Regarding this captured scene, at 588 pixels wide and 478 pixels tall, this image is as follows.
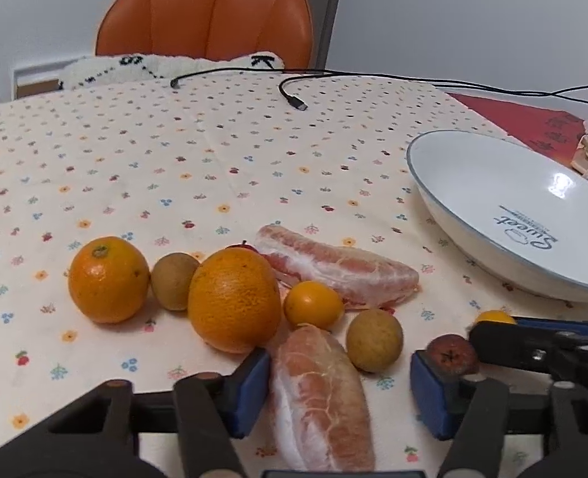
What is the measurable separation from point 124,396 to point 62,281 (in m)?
0.131

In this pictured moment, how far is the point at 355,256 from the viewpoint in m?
0.207

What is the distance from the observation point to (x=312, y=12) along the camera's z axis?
1.656 meters

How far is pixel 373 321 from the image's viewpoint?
0.545ft

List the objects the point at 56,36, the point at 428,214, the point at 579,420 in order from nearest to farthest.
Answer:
the point at 579,420 → the point at 428,214 → the point at 56,36

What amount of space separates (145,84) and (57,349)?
386 mm

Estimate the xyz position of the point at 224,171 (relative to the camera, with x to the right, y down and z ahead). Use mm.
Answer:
(-51, -49, 298)

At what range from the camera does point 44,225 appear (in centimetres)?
22.5

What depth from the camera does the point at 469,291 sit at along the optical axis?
0.731 ft

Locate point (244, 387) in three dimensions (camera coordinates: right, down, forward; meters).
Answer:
(-0.015, 0.043, 0.116)

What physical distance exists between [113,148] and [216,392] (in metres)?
0.268

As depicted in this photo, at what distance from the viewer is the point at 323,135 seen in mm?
371

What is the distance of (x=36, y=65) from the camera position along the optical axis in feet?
4.288

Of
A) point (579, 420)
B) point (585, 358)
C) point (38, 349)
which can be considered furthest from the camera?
point (38, 349)

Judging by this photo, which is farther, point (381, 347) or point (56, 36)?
point (56, 36)

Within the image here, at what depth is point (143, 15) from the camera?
77.9cm

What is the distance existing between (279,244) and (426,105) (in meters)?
0.404

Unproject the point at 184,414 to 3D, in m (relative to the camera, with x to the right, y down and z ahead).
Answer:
(-0.025, 0.038, 0.083)

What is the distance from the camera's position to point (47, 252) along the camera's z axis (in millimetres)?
207

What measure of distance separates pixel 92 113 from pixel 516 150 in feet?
1.347

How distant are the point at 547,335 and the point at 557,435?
8.4 centimetres

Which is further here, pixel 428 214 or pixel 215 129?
pixel 215 129

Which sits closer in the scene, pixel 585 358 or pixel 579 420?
pixel 579 420
